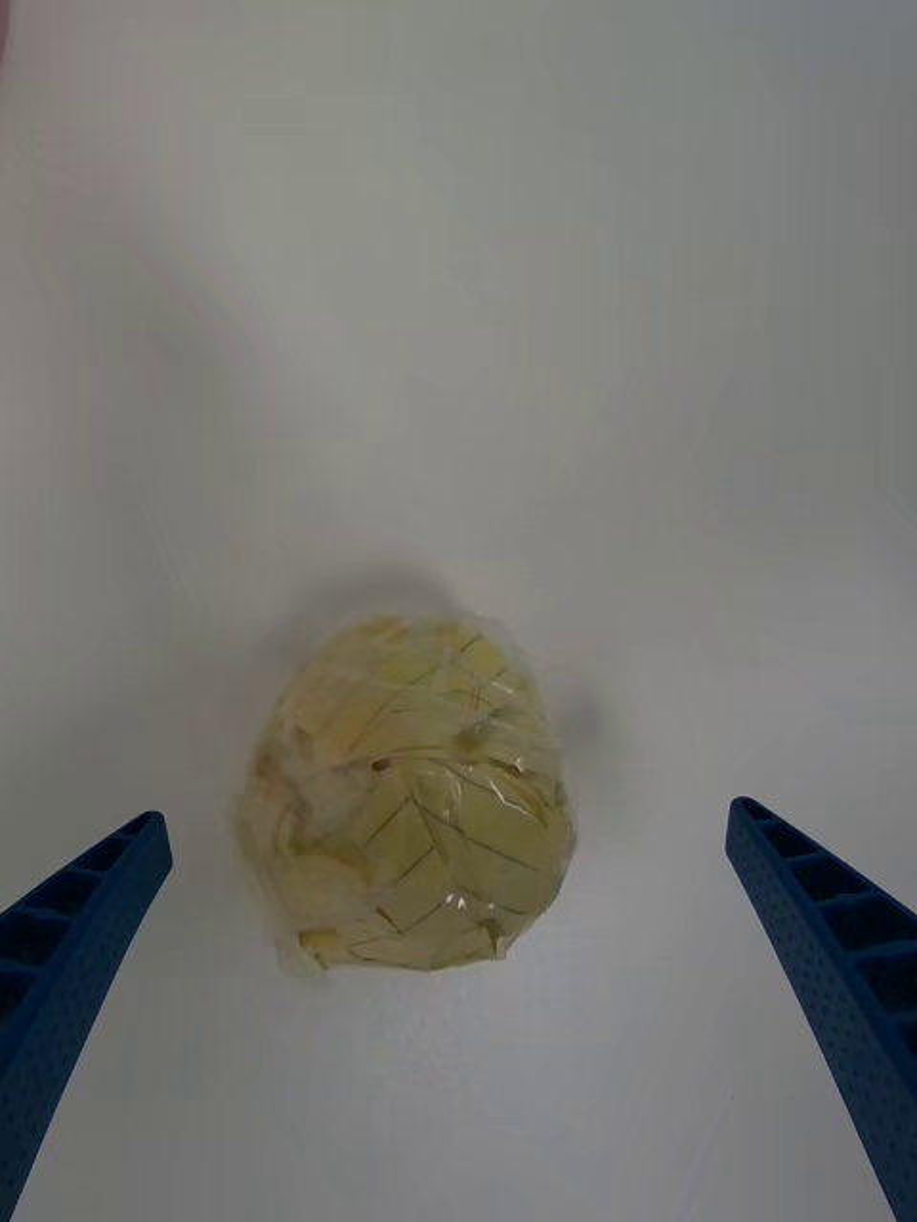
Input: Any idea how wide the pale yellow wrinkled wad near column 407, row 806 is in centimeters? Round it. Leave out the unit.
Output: 6
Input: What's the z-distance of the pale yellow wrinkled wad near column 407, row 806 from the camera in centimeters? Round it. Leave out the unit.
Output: 12
